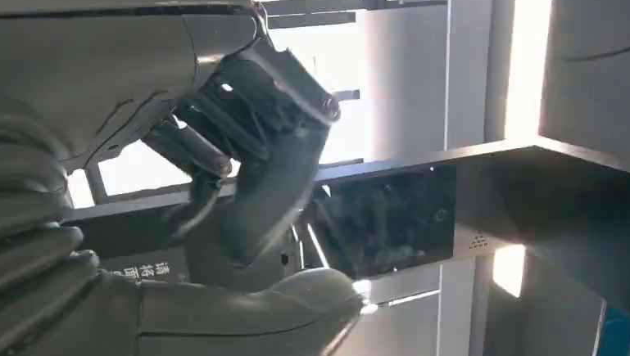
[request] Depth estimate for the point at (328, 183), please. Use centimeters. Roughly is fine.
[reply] 39
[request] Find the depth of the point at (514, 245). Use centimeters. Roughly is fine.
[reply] 46
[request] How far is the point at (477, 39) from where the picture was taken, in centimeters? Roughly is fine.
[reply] 187
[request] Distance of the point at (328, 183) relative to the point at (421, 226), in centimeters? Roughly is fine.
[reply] 13
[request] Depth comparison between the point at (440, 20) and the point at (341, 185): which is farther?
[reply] point at (440, 20)
